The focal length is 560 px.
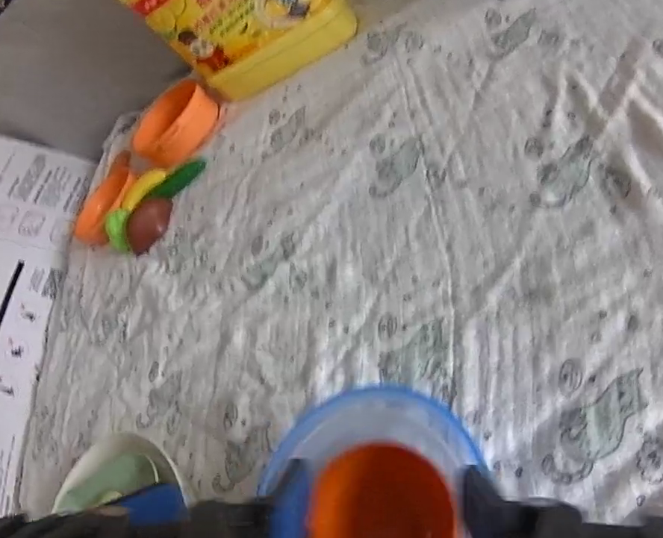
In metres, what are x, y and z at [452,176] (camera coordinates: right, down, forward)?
(0.068, -0.054, 0.310)

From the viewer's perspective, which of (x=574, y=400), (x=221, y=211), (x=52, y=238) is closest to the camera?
(x=574, y=400)

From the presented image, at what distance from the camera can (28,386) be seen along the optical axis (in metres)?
0.554

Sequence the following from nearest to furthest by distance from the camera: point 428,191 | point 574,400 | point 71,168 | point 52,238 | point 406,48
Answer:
point 574,400, point 428,191, point 406,48, point 52,238, point 71,168

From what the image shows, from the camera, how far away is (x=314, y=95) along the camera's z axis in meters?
0.439

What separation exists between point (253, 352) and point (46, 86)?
592mm

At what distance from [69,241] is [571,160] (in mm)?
634

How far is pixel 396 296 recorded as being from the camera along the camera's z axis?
289 mm

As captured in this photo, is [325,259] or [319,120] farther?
[319,120]

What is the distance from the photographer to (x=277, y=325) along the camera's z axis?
0.331 metres

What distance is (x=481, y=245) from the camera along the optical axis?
0.902 ft

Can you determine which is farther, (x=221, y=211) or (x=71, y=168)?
(x=71, y=168)

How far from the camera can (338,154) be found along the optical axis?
1.227 ft

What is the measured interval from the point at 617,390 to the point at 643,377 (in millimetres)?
12

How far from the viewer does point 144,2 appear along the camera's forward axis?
0.422 metres

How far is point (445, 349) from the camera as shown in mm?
255

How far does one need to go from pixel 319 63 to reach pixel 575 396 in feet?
1.152

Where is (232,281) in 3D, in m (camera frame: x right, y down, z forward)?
(-0.067, 0.008, 0.375)

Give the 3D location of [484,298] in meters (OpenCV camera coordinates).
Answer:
(0.073, 0.013, 0.257)

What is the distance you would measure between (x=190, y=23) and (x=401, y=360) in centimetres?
34.9

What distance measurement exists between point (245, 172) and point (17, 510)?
417 mm

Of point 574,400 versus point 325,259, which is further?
point 325,259

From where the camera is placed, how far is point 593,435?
0.633ft
